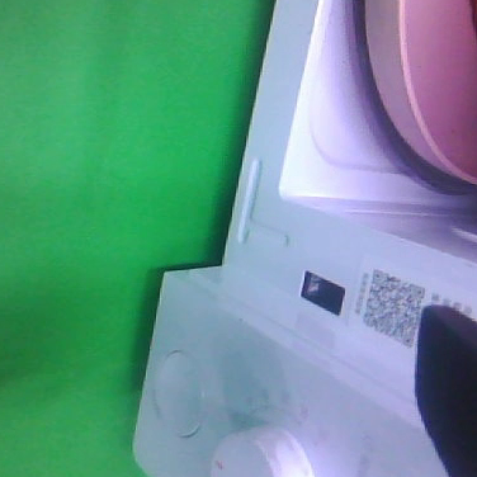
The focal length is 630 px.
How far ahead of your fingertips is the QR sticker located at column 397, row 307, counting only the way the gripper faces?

6.9cm

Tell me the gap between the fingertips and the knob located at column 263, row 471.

11.6cm

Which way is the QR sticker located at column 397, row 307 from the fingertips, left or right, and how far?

Right: 6.6cm

